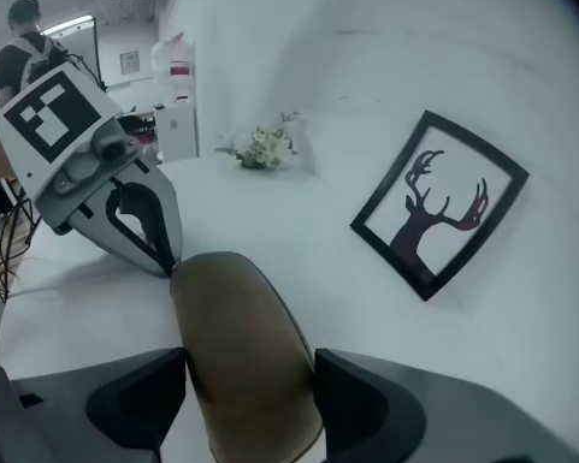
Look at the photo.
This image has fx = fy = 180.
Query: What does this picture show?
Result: It shows two robotic grippers at a brown, rounded object above a white surface, with a framed deer picture and flowers nearby.
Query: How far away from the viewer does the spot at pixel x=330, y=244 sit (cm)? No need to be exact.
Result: 25 cm
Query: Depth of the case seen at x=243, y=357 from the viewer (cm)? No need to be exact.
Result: 7 cm
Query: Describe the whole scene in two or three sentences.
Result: A dark-fingered gripper holds a brown, rounded object over a white surface, while a second gripper with a black-and-white square marker touches its far end. A framed picture of a deer and a small bunch of pale flowers lie nearby. A person wearing a backpack stands in the background at the upper left.
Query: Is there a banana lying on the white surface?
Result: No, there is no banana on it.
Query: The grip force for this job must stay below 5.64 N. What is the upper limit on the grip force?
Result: 5.64 N
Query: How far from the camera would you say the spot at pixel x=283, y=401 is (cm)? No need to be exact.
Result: 6 cm
